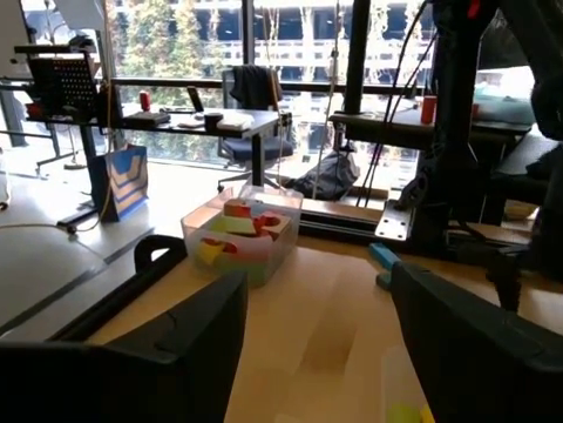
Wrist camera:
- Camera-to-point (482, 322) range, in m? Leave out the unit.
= 0.07
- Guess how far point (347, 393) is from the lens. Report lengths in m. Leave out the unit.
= 0.37
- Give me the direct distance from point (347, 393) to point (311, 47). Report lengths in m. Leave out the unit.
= 3.33
